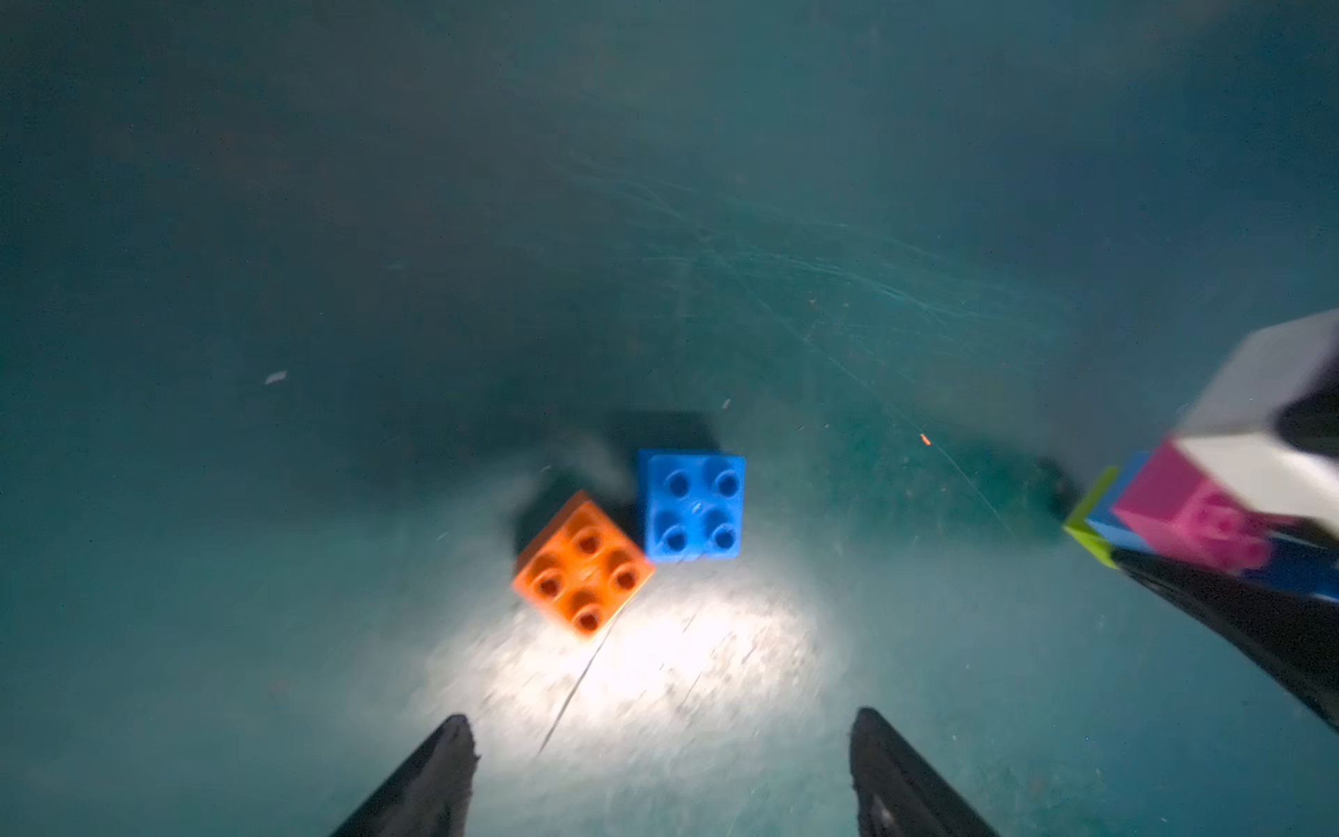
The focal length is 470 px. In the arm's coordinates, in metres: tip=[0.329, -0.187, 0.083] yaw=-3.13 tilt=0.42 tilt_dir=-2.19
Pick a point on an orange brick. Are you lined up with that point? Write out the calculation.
Orange brick: at (583, 563)
Going straight down, the gripper lands at: (619, 593)
Gap right in the picture ≈ -0.011 m
Gap up in the picture ≈ 0.010 m
Picture right, in the arm's axes = (cos(yaw), sin(yaw)) = (cos(-3.13), sin(-3.13)) = (-1.000, -0.012)
Picture up, in the arm's axes = (-sin(yaw), cos(yaw)) = (0.012, -1.000)
Move = gap right × picture right + gap up × picture up = -0.011 × (-1.000, -0.012) + 0.010 × (0.012, -1.000) = (0.011, -0.010) m
Goal = tip + move = (0.329, -0.187) + (0.011, -0.010) = (0.340, -0.197) m
Length of the move = √(0.011² + (-0.010)²) = 0.015 m
Lined up (within 0.02 m)? 0.015 < 0.02, so yes
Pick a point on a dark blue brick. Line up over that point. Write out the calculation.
Dark blue brick: at (692, 504)
Going straight down, the gripper lands at: (619, 593)
Gap right in the picture ≈ 0.022 m
Gap up in the picture ≈ 0.026 m
Picture right, in the arm's axes = (cos(yaw), sin(yaw)) = (cos(-3.13), sin(-3.13)) = (-1.000, -0.012)
Picture up, in the arm's axes = (-sin(yaw), cos(yaw)) = (0.012, -1.000)
Move = gap right × picture right + gap up × picture up = 0.022 × (-1.000, -0.012) + 0.026 × (0.012, -1.000) = (-0.022, -0.026) m
Goal = tip + move = (0.329, -0.187) + (-0.022, -0.026) = (0.307, -0.213) m
Length of the move = √((-0.022)² + (-0.026)²) = 0.034 m
Lined up before moving (within 0.02 m)? 0.034 ≥ 0.02, so no
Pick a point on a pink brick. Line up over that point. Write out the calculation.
Pink brick: at (1188, 518)
Going straight down, the gripper lands at: (619, 593)
Gap right in the picture ≈ 0.176 m
Gap up in the picture ≈ 0.021 m
Picture right, in the arm's axes = (cos(yaw), sin(yaw)) = (cos(-3.13), sin(-3.13)) = (-1.000, -0.012)
Picture up, in the arm's axes = (-sin(yaw), cos(yaw)) = (0.012, -1.000)
Move = gap right × picture right + gap up × picture up = 0.176 × (-1.000, -0.012) + 0.021 × (0.012, -1.000) = (-0.176, -0.023) m
Goal = tip + move = (0.329, -0.187) + (-0.176, -0.023) = (0.153, -0.210) m
Length of the move = √((-0.176)² + (-0.023)²) = 0.177 m
Lined up before moving (within 0.02 m)? 0.177 ≥ 0.02, so no
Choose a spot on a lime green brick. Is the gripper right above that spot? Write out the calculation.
Lime green brick: at (1086, 522)
Going straight down, the gripper lands at: (619, 593)
Gap right in the picture ≈ 0.195 m
Gap up in the picture ≈ 0.007 m
Picture right, in the arm's axes = (cos(yaw), sin(yaw)) = (cos(-3.13), sin(-3.13)) = (-1.000, -0.012)
Picture up, in the arm's axes = (-sin(yaw), cos(yaw)) = (0.012, -1.000)
Move = gap right × picture right + gap up × picture up = 0.195 × (-1.000, -0.012) + 0.007 × (0.012, -1.000) = (-0.195, -0.009) m
Goal = tip + move = (0.329, -0.187) + (-0.195, -0.009) = (0.134, -0.196) m
Length of the move = √((-0.195)² + (-0.009)²) = 0.195 m
Lined up (within 0.02 m)? 0.195 ≥ 0.02, so no
